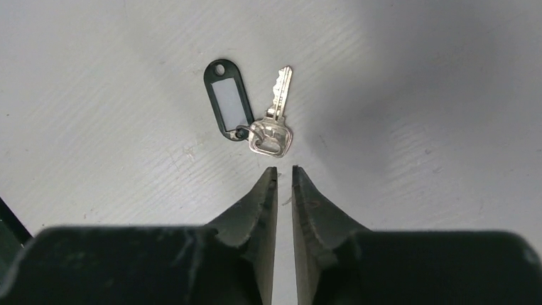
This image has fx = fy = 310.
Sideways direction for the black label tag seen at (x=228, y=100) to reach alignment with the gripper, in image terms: right.
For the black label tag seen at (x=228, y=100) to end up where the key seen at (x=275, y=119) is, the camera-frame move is 28 mm to the right, 11 mm down and 4 mm back.
